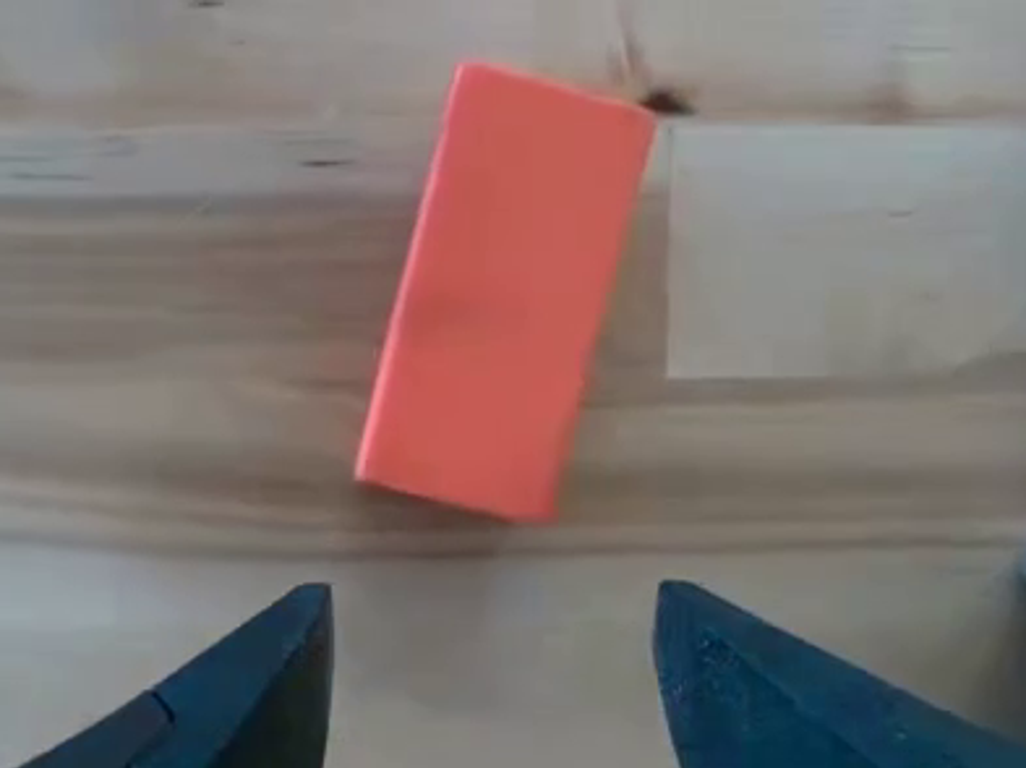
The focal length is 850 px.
How far does the camera sit from the orange-red block located at (539, 168) (centimeters)?
Maybe 12.0 cm.
What's your best estimate of how long the orange-red block located at (539, 168) is (centimeters)?
Around 6.1 cm, longest side.
Would you say the orange-red block located at (539, 168) is wider than 7 cm?
No.
